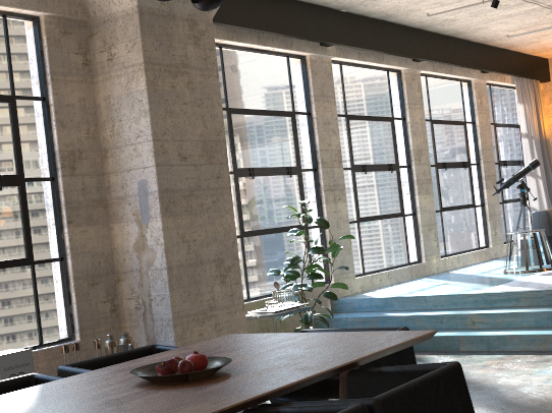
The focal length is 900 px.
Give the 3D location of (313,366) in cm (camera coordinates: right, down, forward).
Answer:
(15, 66, 371)

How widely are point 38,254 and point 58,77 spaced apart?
1395 mm

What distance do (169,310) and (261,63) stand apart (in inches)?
133

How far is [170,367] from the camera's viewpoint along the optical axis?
12.3 feet

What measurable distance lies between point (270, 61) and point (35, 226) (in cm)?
365

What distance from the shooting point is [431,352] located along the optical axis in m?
8.39

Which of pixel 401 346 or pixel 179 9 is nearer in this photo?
pixel 401 346

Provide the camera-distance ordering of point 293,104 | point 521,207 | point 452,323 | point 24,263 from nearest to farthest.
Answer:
point 24,263 → point 452,323 → point 293,104 → point 521,207

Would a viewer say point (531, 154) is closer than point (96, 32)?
No

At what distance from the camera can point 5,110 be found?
21.9 feet

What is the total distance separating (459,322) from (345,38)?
3.57 meters

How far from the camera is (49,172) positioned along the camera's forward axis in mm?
6942

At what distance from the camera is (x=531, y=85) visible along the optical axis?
1527cm

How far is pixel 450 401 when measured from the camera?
3437mm

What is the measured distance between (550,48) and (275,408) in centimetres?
1280

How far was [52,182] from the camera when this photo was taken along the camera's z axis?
22.8 feet

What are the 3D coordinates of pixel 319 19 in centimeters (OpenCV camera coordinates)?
(47, -202, 984)

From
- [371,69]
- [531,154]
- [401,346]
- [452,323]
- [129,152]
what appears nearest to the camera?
[401,346]

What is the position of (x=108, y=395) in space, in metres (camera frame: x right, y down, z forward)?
(-0.67, 0.75, 3.55)

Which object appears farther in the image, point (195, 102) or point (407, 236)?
point (407, 236)

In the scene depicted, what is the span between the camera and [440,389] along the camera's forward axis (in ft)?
11.2

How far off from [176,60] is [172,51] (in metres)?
0.08

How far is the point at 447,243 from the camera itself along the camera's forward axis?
41.1 feet
